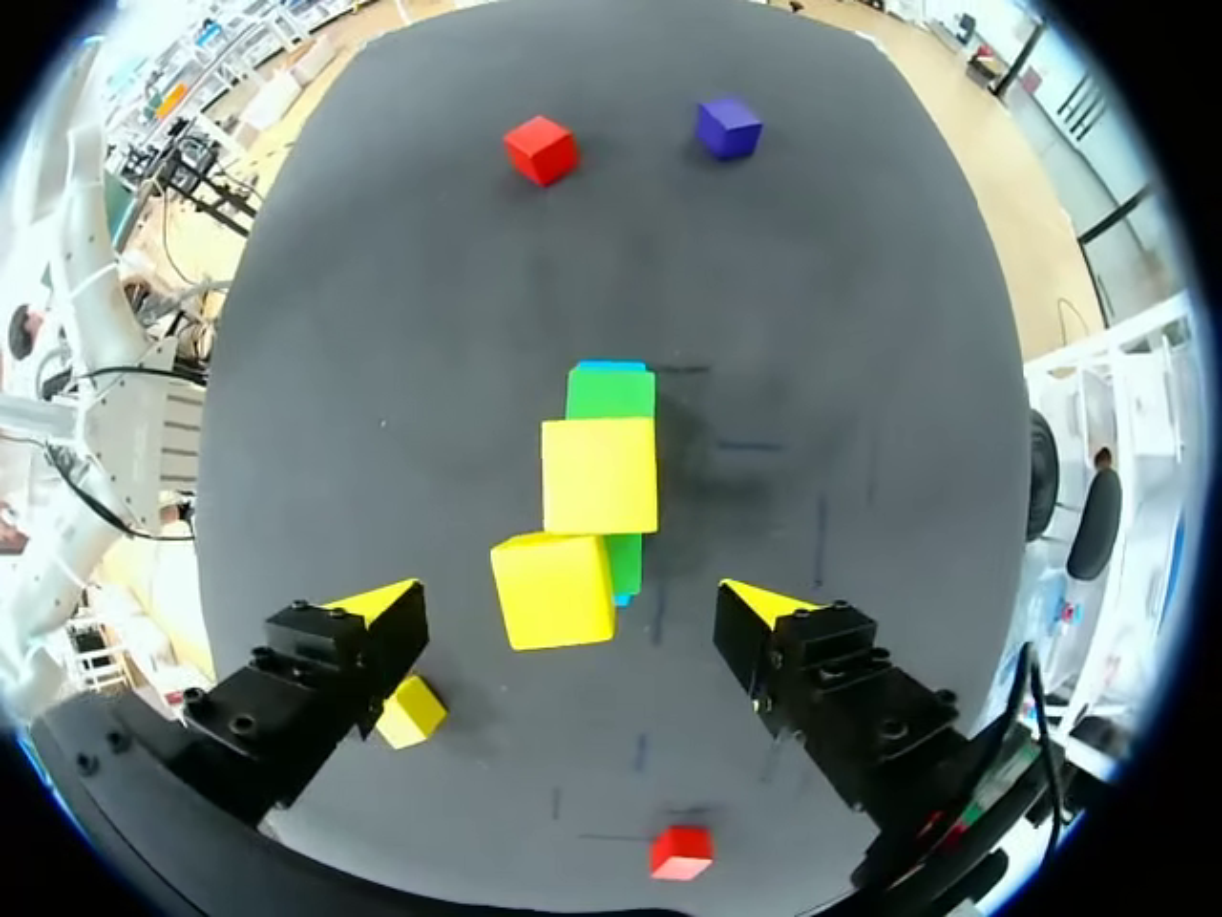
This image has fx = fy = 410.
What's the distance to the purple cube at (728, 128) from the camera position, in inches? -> 6.8 in.
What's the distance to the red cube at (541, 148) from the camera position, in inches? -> 7.3 in.
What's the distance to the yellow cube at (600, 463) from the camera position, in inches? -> 4.2 in.
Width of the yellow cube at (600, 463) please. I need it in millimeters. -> 30 mm.
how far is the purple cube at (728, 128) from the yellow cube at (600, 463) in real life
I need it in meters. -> 0.220 m.
